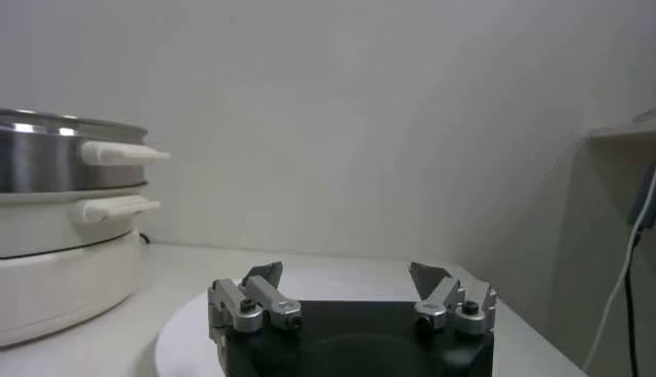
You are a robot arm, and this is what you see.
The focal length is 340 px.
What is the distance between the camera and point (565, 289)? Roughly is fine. Roughly 28 inches.
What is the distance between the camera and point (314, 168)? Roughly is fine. Roughly 27 inches.
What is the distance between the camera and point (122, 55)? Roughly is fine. Roughly 26 inches.
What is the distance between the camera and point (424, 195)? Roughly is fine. Roughly 27 inches.
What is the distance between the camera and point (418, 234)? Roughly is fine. Roughly 28 inches.
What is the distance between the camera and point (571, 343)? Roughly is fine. Roughly 29 inches.
